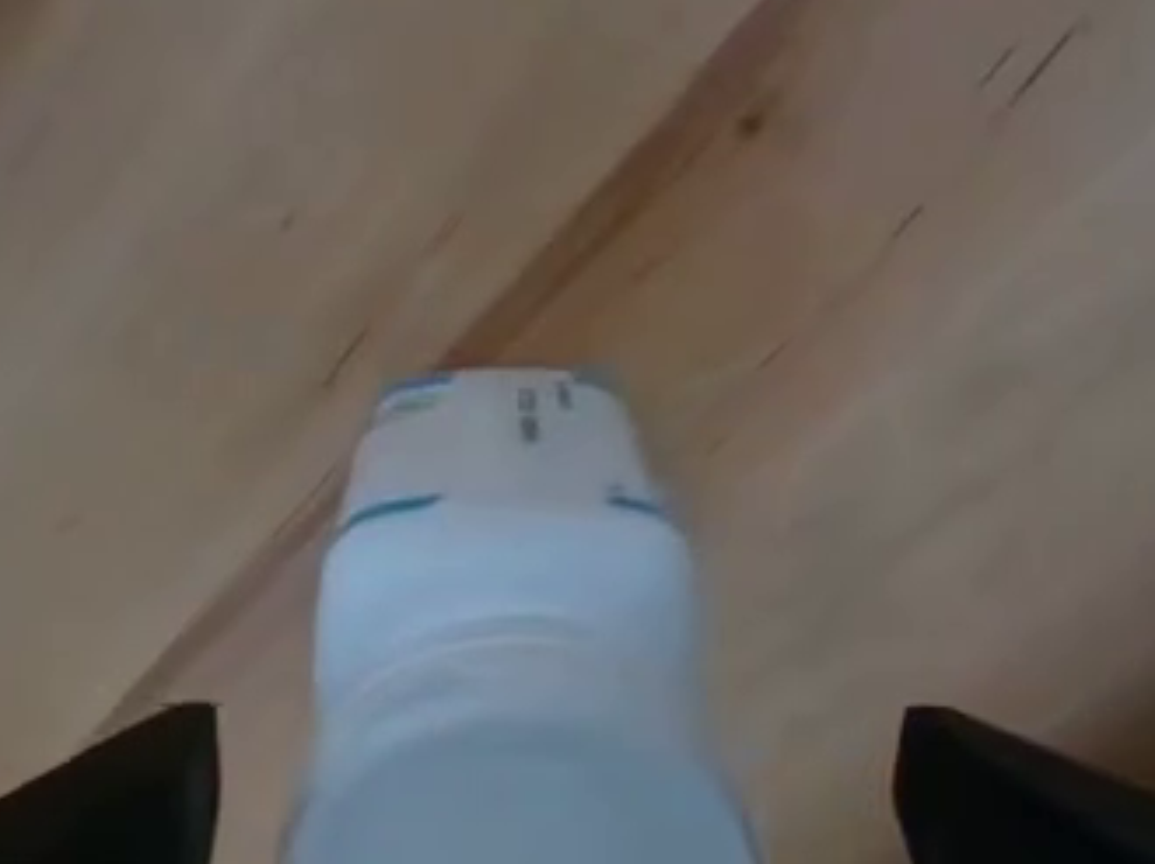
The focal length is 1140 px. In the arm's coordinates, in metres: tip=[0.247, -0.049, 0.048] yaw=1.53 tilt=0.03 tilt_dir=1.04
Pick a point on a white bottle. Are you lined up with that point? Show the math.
White bottle: at (516, 813)
Where the gripper would land: (574, 761)
Offset right in the picture ≈ -0.006 m
Offset up in the picture ≈ 0.009 m (measured parallel to the ground, though from here the point appears below the landing spot)
Picture right, in the arm's axes = (cos(yaw), sin(yaw)) = (cos(1.53), sin(1.53)) = (0.041, 0.999)
Picture up, in the arm's axes = (-sin(yaw), cos(yaw)) = (-0.999, 0.041)
Move = offset right × picture right + offset up × picture up = -0.006 × (0.041, 0.999) + 0.009 × (-0.999, 0.041) = (-0.009, -0.006) m
Goal = tip + move = (0.247, -0.049) + (-0.009, -0.006) = (0.238, -0.055) m
Length of the move = √((-0.009)² + (-0.006)²) = 0.011 m
Lined up (within 0.02 m)? 0.011 < 0.02, so yes
